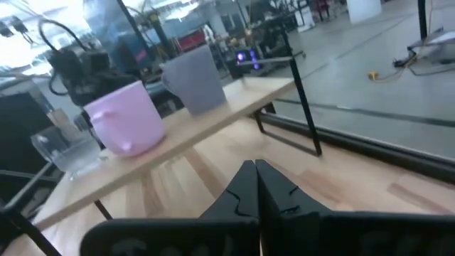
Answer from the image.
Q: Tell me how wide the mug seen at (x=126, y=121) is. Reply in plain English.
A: The mug seen at (x=126, y=121) measures 3.4 inches across.
